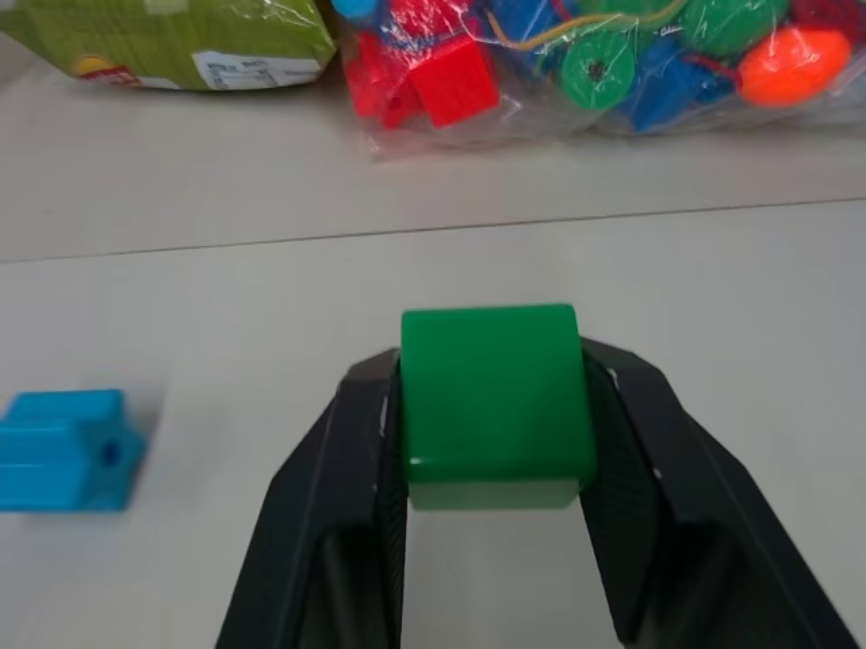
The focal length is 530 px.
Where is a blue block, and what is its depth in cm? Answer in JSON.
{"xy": [71, 449], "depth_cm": 13.4}
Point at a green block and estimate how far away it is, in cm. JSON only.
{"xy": [497, 426], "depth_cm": 7.7}
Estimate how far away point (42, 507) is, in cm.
13.3
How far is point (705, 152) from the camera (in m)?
0.249
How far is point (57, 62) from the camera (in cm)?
26.6
